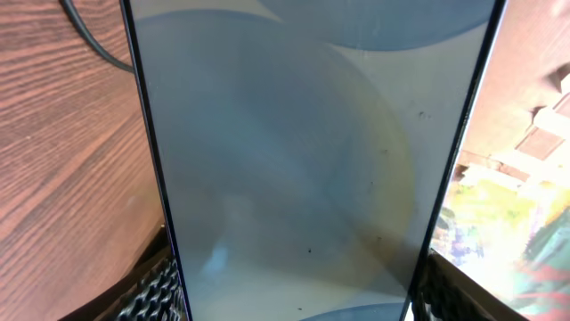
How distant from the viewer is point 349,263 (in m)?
0.093

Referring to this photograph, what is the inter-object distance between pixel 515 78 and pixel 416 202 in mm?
869

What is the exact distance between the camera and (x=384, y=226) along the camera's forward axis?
8.7cm

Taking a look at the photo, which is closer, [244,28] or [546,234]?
[244,28]

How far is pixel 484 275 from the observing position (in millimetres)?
1192

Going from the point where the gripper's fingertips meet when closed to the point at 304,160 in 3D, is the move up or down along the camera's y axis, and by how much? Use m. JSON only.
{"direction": "up", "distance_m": 0.034}

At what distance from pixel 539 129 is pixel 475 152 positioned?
161mm

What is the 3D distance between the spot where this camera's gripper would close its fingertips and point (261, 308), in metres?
0.019

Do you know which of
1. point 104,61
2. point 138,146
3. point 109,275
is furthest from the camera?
point 109,275

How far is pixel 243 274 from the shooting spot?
9.6cm

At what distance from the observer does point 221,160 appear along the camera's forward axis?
0.259 ft

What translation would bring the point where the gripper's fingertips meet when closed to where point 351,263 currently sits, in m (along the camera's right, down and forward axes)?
(0.022, -0.001, -0.002)

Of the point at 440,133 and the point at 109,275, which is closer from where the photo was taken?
the point at 440,133

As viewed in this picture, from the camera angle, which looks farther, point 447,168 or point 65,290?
point 65,290

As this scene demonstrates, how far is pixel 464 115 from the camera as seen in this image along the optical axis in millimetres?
72

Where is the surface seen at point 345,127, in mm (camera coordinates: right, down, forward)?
(15, -9, 75)

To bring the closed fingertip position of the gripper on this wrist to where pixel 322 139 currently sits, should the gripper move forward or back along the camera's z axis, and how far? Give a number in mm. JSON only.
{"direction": "back", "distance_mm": 19}

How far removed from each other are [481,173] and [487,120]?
191 millimetres

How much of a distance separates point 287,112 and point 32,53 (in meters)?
0.150

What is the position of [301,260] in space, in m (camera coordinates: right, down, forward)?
(0.005, 0.032, 0.093)

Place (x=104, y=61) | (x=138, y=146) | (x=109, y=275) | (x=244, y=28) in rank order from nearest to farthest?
(x=244, y=28) < (x=104, y=61) < (x=138, y=146) < (x=109, y=275)

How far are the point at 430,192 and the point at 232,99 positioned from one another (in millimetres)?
60

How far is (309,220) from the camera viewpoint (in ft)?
0.284

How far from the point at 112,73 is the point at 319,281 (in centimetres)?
19.8

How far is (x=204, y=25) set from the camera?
0.214 ft

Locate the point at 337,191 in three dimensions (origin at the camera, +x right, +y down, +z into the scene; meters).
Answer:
(0.015, 0.009, 0.082)

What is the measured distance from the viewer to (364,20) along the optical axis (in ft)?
0.211
